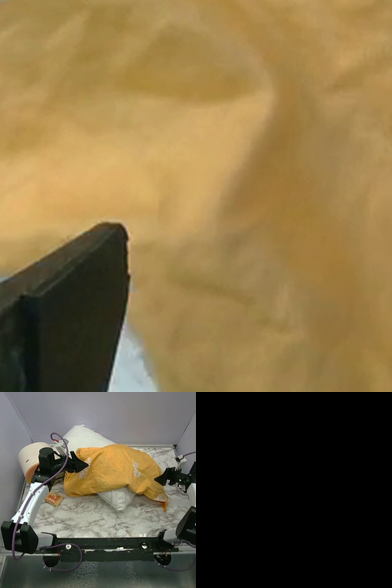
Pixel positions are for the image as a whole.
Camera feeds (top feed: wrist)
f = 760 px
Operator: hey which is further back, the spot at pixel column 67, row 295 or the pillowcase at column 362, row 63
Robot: the pillowcase at column 362, row 63
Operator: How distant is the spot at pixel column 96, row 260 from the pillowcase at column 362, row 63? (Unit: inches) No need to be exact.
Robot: 5 in
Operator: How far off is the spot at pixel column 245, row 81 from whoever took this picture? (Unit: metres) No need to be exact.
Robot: 0.21 m
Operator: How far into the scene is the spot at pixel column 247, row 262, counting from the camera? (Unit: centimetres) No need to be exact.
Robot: 20 cm
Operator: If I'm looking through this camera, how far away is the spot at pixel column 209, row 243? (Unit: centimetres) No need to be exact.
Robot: 20 cm
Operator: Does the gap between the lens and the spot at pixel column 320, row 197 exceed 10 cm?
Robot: yes
